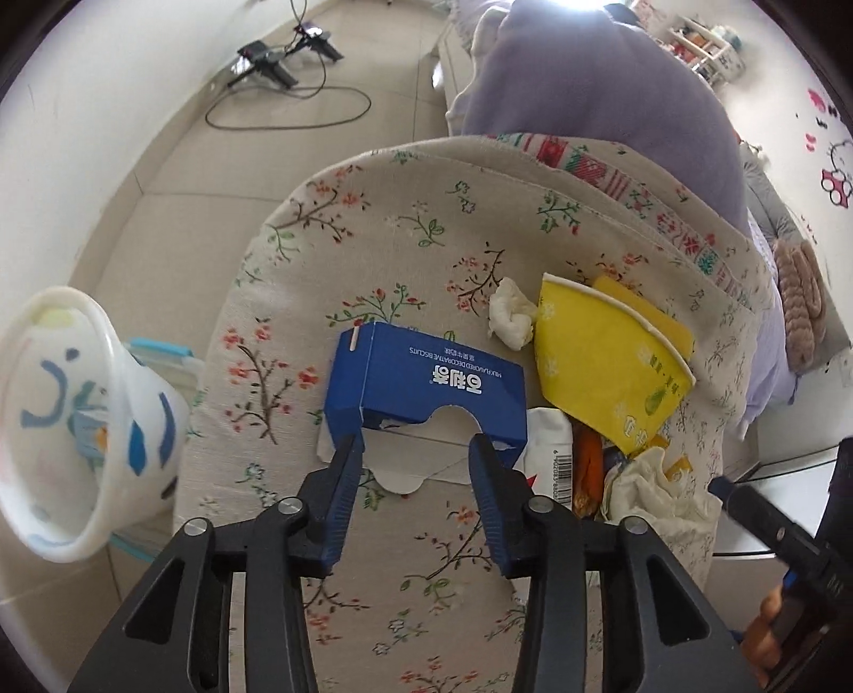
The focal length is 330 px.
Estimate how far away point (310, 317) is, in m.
0.17
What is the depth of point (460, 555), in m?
0.16
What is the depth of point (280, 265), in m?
0.17
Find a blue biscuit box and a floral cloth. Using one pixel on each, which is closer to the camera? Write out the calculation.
Blue biscuit box: pixel (392, 373), depth ≈ 15.3 cm
Floral cloth: pixel (410, 234), depth ≈ 20.3 cm
Depths: 15.3 < 20.3
Answer: blue biscuit box
